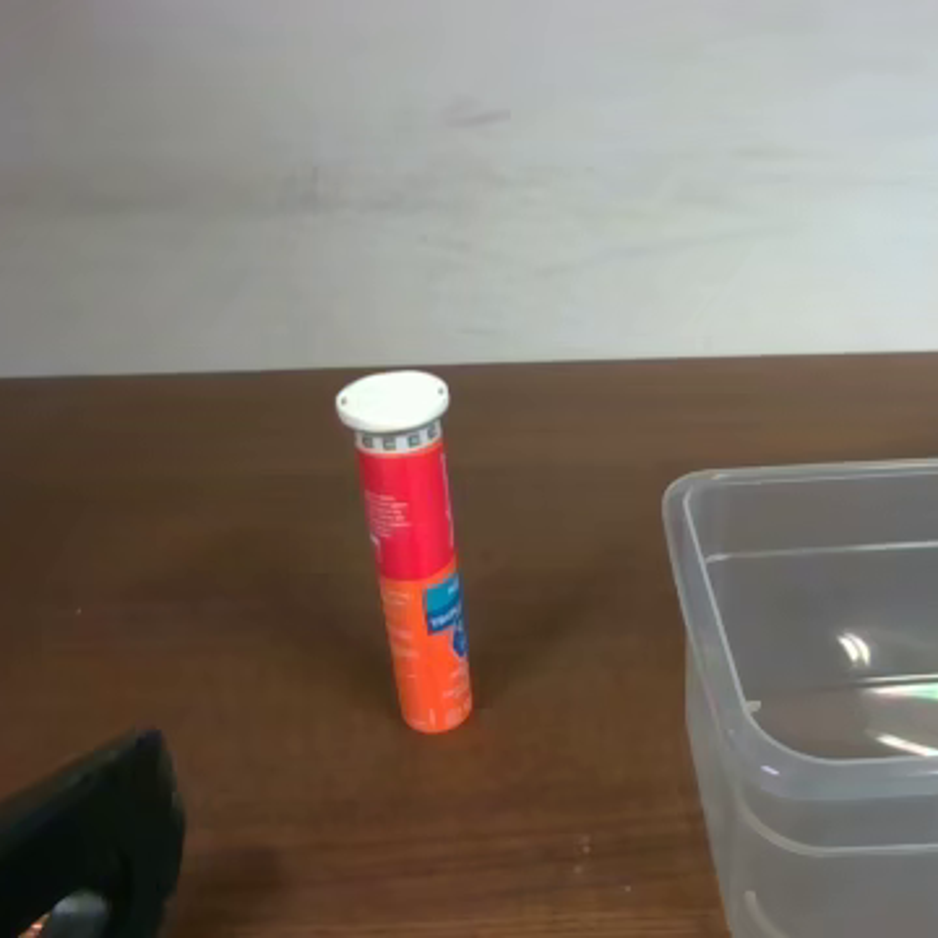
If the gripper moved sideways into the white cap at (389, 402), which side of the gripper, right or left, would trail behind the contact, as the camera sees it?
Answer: Right.
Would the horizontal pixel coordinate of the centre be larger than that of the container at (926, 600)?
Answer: No.
